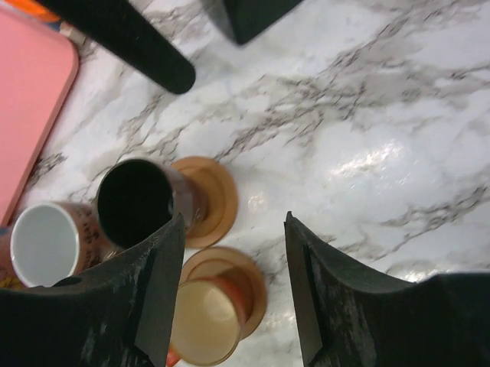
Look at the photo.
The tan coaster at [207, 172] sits 0.15 m from the gripper's fingertips.
